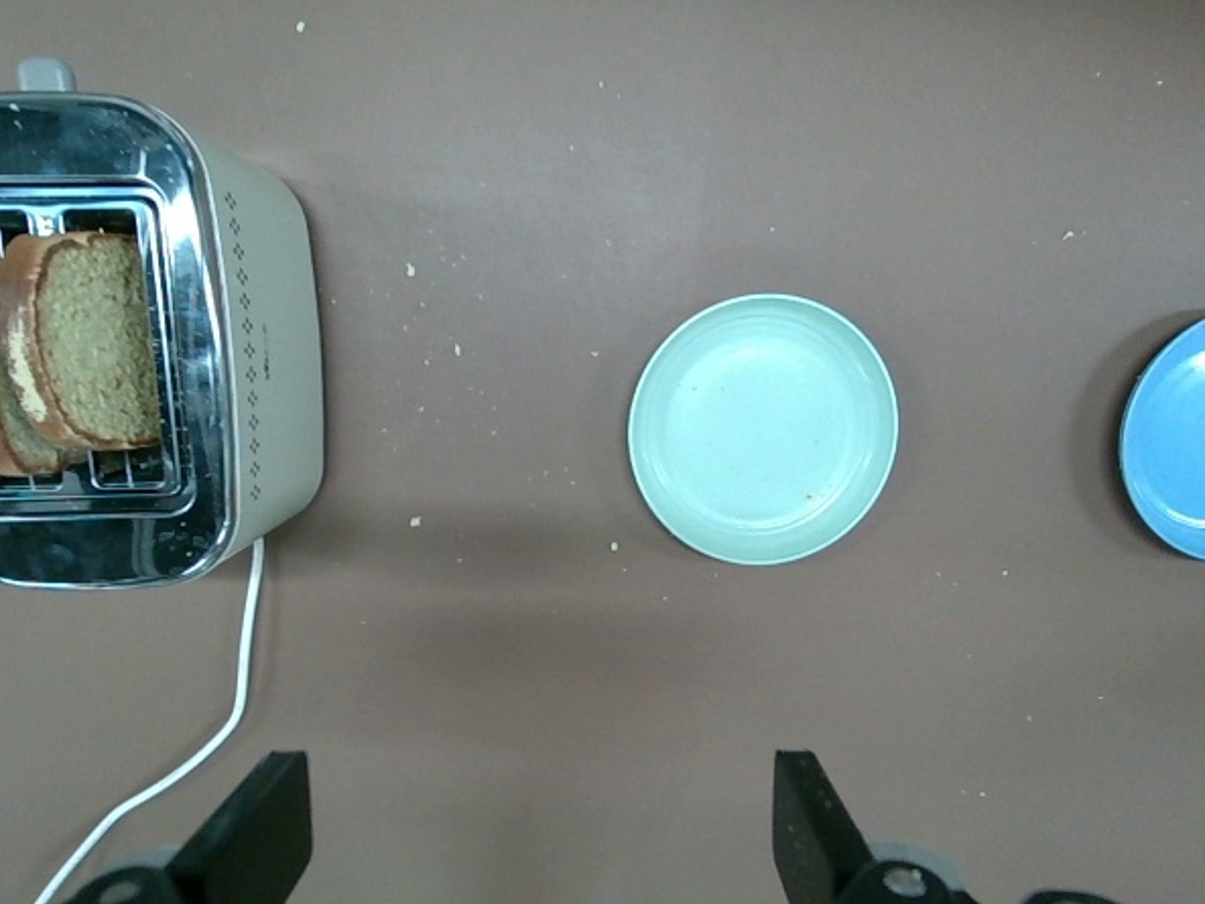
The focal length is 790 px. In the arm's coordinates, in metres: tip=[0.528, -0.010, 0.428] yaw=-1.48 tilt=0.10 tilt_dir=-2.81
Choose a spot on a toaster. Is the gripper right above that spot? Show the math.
Toaster: pixel (47, 157)
Spot straight below the gripper: (565, 446)
Error right in the image ~ -0.239 m
Error up in the image ~ 0.175 m
Image right, in the arm's axes = (cos(yaw), sin(yaw)) = (cos(-1.48), sin(-1.48)) = (0.091, -0.996)
Image up, in the arm's axes = (-sin(yaw), cos(yaw)) = (0.996, 0.091)
Move = error right * image right + error up * image up = -0.239 * (0.091, -0.996) + 0.175 * (0.996, 0.091) = (0.153, 0.254) m
Goal = tip + move = (0.528, -0.010) + (0.153, 0.254) = (0.681, 0.244) m
Distance to move = sqrt(0.153**2 + 0.254**2) = 0.297 m
Lined up (within 0.02 m)? 0.297 >= 0.02, so no
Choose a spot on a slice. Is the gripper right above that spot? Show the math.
Slice: pixel (70, 289)
Spot straight below the gripper: (565, 446)
Error right in the image ~ -0.225 m
Error up in the image ~ 0.113 m
Image right, in the arm's axes = (cos(yaw), sin(yaw)) = (cos(-1.48), sin(-1.48)) = (0.091, -0.996)
Image up, in the arm's axes = (-sin(yaw), cos(yaw)) = (0.996, 0.091)
Move = error right * image right + error up * image up = -0.225 * (0.091, -0.996) + 0.113 * (0.996, 0.091) = (0.092, 0.234) m
Goal = tip + move = (0.528, -0.010) + (0.092, 0.234) = (0.620, 0.224) m
Distance to move = sqrt(0.092**2 + 0.234**2) = 0.251 m
Lined up (within 0.02 m)? 0.251 >= 0.02, so no
